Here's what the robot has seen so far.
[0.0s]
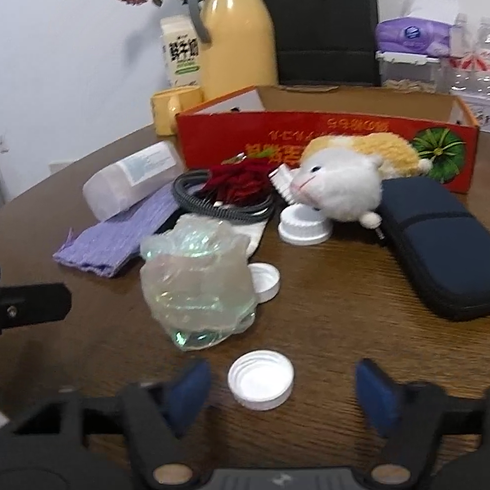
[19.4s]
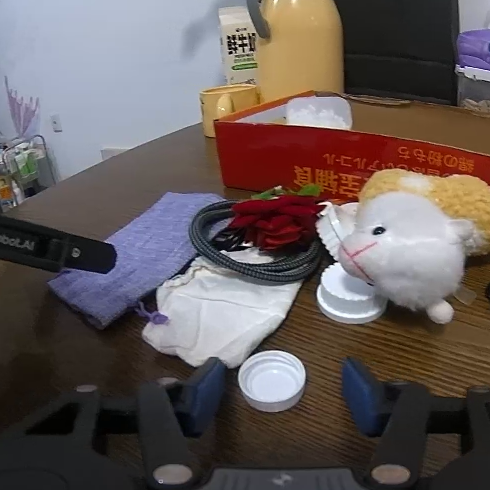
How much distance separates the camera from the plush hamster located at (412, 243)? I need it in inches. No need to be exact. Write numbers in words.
Six inches.
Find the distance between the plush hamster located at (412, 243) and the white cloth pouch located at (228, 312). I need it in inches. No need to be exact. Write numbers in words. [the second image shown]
Four inches.
